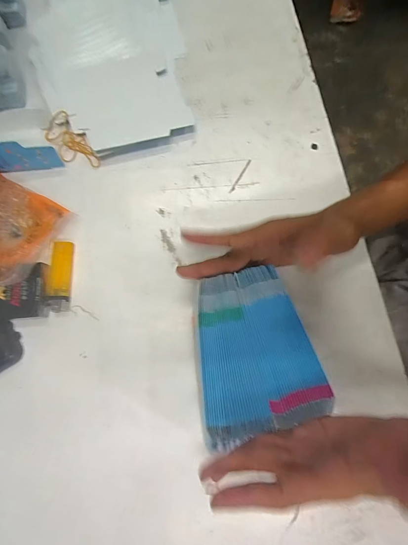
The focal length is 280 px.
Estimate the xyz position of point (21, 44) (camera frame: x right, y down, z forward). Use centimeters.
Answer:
(-25.0, -31.3, 38.5)

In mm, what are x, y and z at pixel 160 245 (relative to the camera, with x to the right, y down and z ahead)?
(-53, -33, 339)

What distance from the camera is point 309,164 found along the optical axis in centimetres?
35.7

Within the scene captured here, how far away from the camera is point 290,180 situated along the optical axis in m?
0.35

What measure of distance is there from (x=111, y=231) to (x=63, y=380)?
176 mm

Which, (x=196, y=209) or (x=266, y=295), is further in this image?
(x=196, y=209)

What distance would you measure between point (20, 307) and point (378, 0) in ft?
5.56

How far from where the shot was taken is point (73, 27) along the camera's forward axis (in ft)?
1.24

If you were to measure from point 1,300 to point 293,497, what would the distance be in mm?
328

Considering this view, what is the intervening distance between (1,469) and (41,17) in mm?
565

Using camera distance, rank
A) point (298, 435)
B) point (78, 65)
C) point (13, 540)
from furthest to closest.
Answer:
point (78, 65) > point (13, 540) > point (298, 435)

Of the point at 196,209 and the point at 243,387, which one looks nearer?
the point at 243,387

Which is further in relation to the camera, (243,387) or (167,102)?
(167,102)

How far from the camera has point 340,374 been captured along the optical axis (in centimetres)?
30.6

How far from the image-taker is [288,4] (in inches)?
15.48

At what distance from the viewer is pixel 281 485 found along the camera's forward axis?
0.19 meters

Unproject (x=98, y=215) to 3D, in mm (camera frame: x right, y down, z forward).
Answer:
(-129, -70, 343)

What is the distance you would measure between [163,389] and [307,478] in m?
0.16

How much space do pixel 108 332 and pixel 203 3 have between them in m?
0.47

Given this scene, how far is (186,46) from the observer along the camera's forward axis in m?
0.38

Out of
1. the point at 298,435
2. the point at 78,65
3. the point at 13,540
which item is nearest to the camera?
the point at 298,435

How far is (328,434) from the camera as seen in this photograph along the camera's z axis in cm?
22.7

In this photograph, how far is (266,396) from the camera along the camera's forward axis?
25.2 cm
